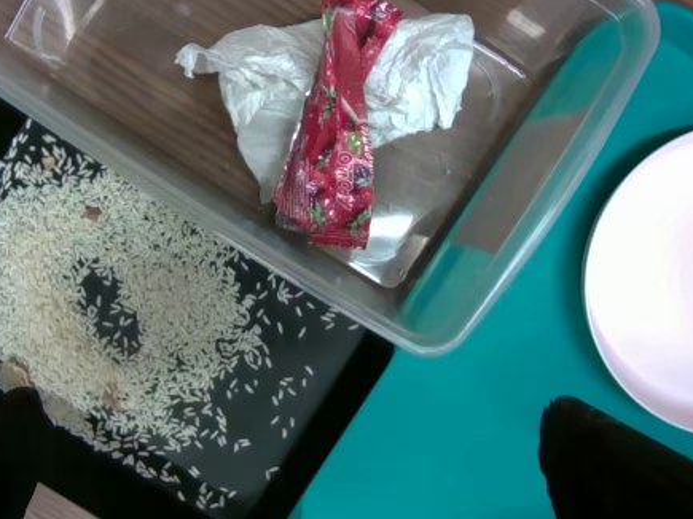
> Tell me whether the jaws would still fall short of the red wrapper near <324, 187> once pushed 40cm along their axis.
no
> In this wrist-cam shot, is the red wrapper near <324, 187> on the left or the right side of the fingers?
right
> Estimate the distance from the fingertips to the white napkin near <265, 58>.
~20.6cm
